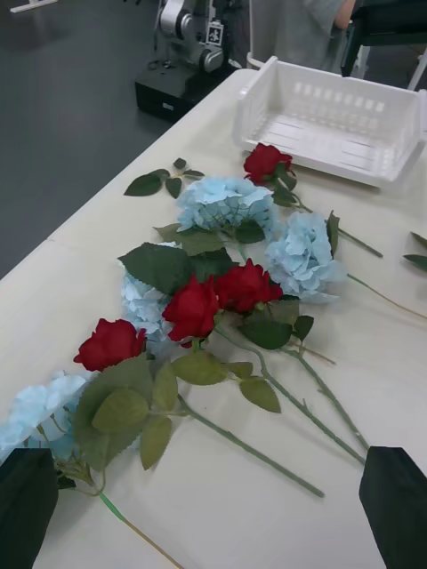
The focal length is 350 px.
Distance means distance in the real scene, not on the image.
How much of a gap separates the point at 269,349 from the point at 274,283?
0.10 m

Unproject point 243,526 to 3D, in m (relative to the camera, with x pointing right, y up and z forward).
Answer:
(0.032, -0.243, 0.345)

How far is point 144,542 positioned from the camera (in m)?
0.33

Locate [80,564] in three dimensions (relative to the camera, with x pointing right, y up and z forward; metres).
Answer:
(-0.121, -0.259, 0.319)

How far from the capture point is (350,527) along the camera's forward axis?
35.1cm

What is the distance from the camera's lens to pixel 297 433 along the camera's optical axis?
406mm

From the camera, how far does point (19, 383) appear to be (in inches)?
16.54

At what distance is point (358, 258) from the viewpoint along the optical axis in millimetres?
592

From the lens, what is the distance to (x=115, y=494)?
0.35 meters

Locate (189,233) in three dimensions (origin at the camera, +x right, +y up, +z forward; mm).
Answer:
(-38, 88, 595)

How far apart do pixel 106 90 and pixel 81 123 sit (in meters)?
0.51

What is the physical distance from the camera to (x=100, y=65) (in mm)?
2855

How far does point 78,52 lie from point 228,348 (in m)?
3.49

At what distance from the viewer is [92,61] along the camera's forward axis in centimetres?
289.4

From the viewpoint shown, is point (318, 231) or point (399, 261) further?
point (399, 261)

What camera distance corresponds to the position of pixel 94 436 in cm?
33.6

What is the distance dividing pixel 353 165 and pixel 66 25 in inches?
152.83

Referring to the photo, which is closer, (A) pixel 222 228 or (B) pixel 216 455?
(B) pixel 216 455

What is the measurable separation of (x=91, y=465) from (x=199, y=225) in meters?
0.39

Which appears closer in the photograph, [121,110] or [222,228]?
[222,228]

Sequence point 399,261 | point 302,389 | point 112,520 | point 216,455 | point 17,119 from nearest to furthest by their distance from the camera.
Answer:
point 112,520 < point 216,455 < point 302,389 < point 399,261 < point 17,119

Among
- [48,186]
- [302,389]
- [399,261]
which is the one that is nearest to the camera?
[302,389]

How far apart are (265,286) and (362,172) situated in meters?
0.39
